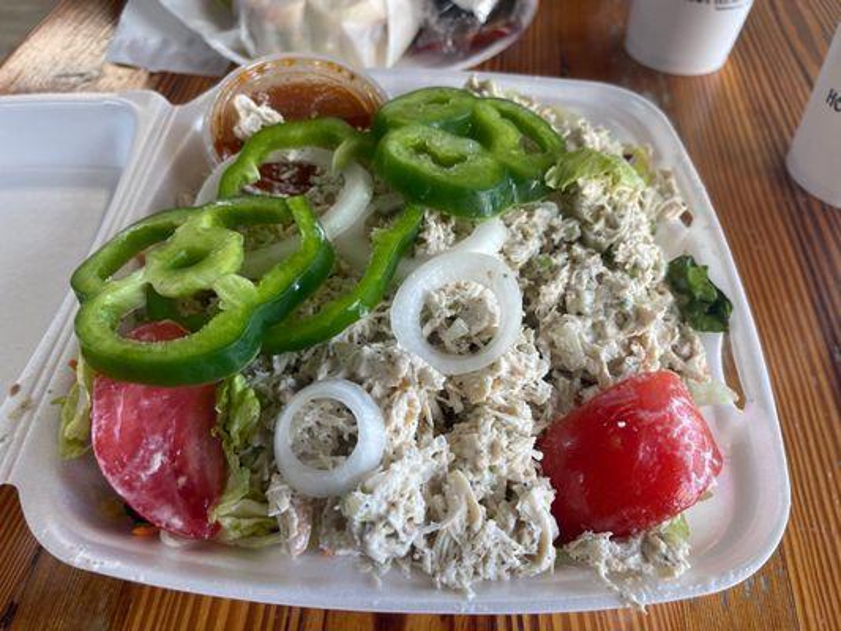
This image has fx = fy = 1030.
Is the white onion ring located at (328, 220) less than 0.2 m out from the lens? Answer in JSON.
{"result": false}
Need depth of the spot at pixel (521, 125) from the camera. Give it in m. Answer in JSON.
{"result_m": 0.387}
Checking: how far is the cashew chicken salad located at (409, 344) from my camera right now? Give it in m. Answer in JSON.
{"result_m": 0.326}
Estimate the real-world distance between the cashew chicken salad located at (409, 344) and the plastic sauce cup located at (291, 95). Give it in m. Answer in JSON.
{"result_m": 0.153}
